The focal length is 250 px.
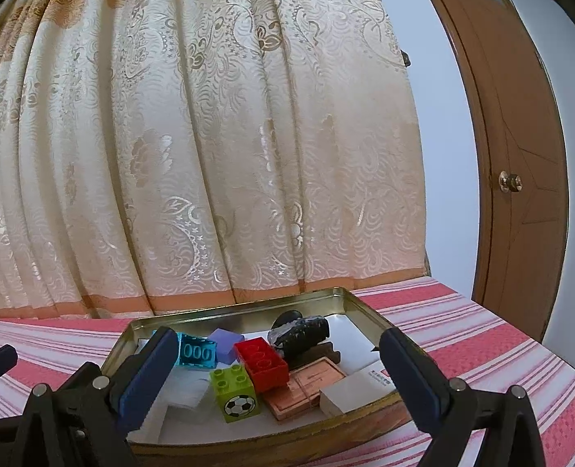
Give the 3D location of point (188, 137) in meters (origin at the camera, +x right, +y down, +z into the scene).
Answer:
(-0.145, -0.146, 0.335)

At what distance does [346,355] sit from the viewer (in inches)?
9.75

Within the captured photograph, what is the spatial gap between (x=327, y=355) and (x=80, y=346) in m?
0.378

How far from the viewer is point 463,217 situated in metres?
0.518

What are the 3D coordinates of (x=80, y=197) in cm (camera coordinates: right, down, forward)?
(-35.4, -7.2, 32.2)

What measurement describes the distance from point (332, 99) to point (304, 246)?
0.236 m

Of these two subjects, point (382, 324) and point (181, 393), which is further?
point (382, 324)

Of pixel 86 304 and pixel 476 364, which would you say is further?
pixel 86 304

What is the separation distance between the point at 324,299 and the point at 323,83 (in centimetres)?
31.9

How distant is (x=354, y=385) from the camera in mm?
167

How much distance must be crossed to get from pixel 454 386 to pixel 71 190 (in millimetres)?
547

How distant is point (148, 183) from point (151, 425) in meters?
0.330

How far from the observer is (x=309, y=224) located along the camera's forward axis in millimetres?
380

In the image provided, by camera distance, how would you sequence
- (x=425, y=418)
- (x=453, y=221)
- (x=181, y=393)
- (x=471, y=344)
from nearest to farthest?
1. (x=425, y=418)
2. (x=181, y=393)
3. (x=471, y=344)
4. (x=453, y=221)

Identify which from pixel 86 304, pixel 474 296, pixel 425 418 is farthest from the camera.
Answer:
pixel 474 296

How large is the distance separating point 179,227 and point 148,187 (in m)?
0.083

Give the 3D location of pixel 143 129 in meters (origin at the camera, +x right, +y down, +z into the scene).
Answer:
(-0.220, -0.167, 0.321)

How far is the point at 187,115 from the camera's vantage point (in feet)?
1.078

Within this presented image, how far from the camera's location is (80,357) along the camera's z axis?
0.797ft

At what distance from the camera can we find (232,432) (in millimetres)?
154

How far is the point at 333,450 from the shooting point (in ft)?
0.430

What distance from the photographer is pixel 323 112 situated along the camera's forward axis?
337 millimetres

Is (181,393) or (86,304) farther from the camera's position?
(86,304)
